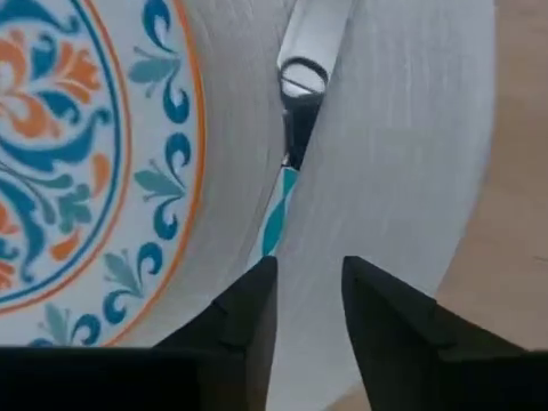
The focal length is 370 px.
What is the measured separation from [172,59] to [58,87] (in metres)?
0.043

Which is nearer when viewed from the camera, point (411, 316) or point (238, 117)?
point (411, 316)

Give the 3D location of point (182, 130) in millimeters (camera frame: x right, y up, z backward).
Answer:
(-29, 24, -117)

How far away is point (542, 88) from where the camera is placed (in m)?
0.127

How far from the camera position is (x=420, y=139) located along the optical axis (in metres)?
0.130

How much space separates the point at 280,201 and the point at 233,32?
0.194 feet

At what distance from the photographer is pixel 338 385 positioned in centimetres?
15.7

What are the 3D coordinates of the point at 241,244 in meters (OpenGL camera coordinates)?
(-0.012, -0.015, -0.139)

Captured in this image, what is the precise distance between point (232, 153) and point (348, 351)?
0.306 ft

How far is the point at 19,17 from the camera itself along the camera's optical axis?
0.386 feet

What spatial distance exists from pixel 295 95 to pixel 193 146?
3.9 centimetres

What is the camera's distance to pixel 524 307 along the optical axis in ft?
0.487

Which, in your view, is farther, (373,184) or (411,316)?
(373,184)

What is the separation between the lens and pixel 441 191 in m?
0.135

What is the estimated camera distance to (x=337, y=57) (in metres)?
0.124

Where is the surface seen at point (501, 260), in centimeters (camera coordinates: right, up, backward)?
(8.9, -2.2, -14.3)

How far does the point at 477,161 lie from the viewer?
0.132 m

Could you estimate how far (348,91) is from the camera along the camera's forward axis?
126mm

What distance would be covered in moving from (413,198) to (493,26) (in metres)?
0.062

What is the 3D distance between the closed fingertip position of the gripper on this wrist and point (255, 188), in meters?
0.039

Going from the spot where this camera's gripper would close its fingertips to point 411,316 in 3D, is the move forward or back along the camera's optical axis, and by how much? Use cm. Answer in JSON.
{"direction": "back", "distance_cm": 4.2}

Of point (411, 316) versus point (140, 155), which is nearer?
point (411, 316)

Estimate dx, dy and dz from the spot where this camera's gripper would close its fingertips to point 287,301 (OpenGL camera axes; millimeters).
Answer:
(-5, -19, -37)

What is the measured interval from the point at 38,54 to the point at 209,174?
6.8cm

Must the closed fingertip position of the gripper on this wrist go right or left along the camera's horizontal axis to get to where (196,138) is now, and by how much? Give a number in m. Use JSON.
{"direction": "left", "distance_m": 0.034}
